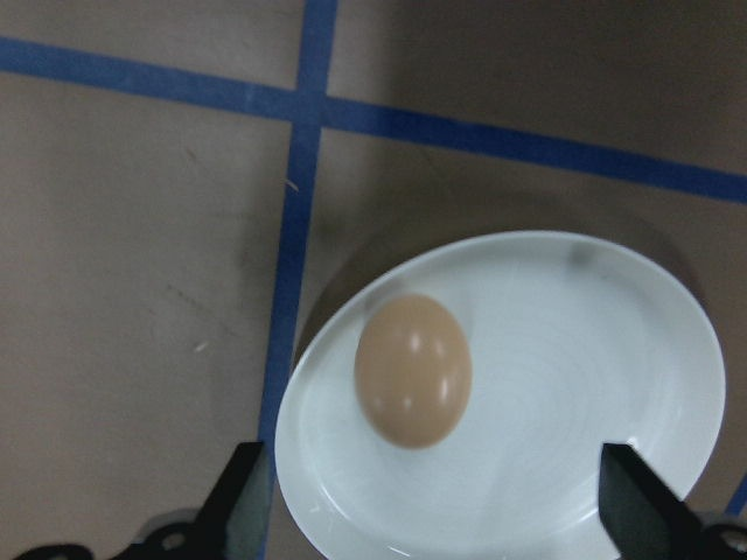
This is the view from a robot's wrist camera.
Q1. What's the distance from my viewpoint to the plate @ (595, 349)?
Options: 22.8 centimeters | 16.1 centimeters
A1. 22.8 centimeters

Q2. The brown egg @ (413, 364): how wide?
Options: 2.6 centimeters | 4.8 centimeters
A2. 4.8 centimeters

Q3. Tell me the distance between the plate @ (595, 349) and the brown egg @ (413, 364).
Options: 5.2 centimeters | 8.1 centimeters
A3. 8.1 centimeters

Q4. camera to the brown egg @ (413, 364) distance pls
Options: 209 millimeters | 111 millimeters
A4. 209 millimeters

